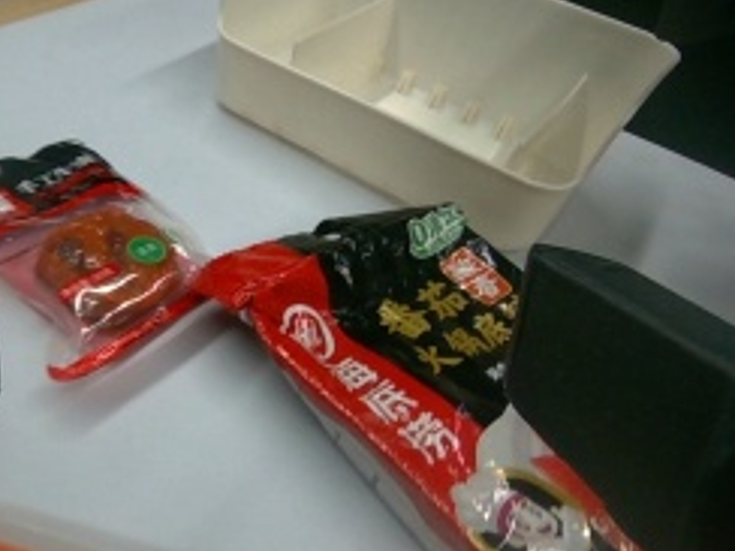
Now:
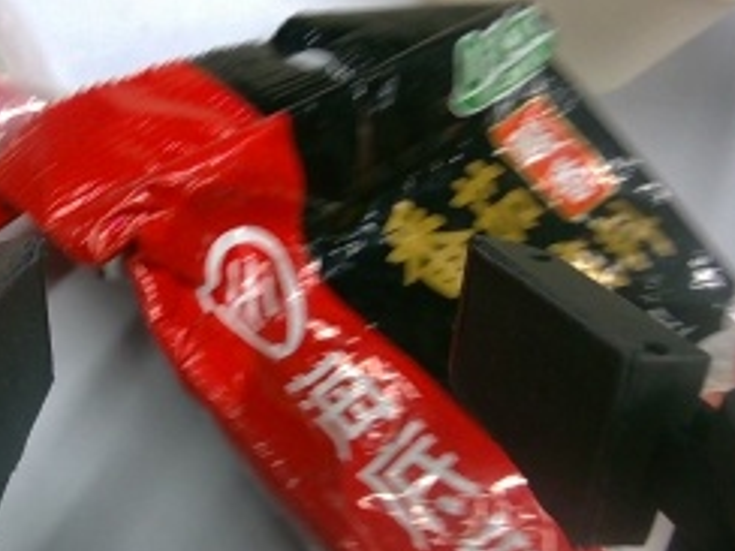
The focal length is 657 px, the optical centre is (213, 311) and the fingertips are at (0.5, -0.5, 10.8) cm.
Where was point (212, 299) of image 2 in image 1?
[288, 332]
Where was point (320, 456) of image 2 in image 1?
[342, 391]
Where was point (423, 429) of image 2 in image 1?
[389, 382]
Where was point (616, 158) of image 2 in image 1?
[514, 275]
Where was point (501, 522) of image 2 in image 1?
[428, 416]
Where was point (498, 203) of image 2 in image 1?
[444, 298]
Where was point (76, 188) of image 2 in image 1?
[226, 284]
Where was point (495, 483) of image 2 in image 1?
[425, 401]
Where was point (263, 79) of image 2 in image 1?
[308, 245]
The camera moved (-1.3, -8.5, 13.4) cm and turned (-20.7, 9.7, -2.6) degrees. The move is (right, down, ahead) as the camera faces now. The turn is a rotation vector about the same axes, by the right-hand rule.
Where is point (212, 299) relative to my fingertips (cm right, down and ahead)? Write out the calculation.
Match in image 1: (288, 332)
Lens distortion: small
With the camera's turn undone = (288, 332) rotated by (20.7, -9.7, 2.6) degrees = (181, 87)
Shift in y = 87 - 299 = -212 px
Pixels from centre = 87 - 311 = -224 px
Depth = (focal length * move down - pixels from centre * move ahead) / shift = (657 * (-8.5) - (-224) * 13.4) / (-212) = (-5584.5 - (-3001.6)) / (-212) = -2582.9 / (-212) = 12.2 cm
Right of the camera = (x - centre x) * depth / focal length = (212 - 213) * 12.2 / 657 = 0.0 cm
Down from the camera = (y - centre y) * depth / focal length = (299 - 311) * 12.2 / 657 = -0.2 cm
Offset = (right, down, depth) - fingertips = (0.0, -0.2, 12.2) - (0.5, -0.5, 10.8) = (-0.5, 0.3, 1.4) cm
Between the fingers? maybe
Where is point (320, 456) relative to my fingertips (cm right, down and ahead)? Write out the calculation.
Match in image 1: (342, 391)
Lens distortion: small
With the camera's turn undone = (342, 391) rotated by (20.7, -9.7, 2.6) degrees = (231, 154)
Shift in y = 154 - 456 = -302 px
Pixels from centre = 154 - 311 = -157 px
Depth = (focal length * move down - pixels from centre * move ahead) / shift = (657 * (-8.5) - (-157) * 13.4) / (-302) = (-5584.5 - (-2103.8)) / (-302) = -3480.7 / (-302) = 11.5 cm
Right of the camera = (x - centre x) * depth / focal length = (320 - 213) * 11.5 / 657 = 1.9 cm
Down from the camera = (y - centre y) * depth / focal length = (456 - 311) * 11.5 / 657 = 2.5 cm
Offset = (right, down, depth) - fingertips = (1.9, 2.5, 11.5) - (0.5, -0.5, 10.8) = (1.4, 3.0, 0.7) cm
Between the fingers? no
